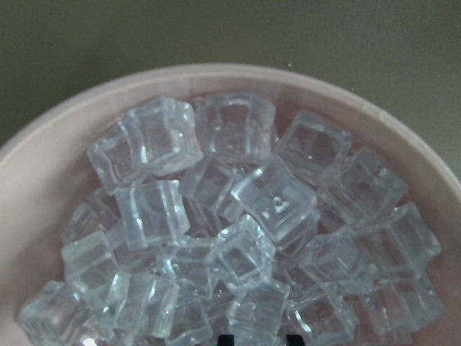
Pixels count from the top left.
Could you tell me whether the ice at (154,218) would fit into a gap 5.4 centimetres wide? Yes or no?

Yes.

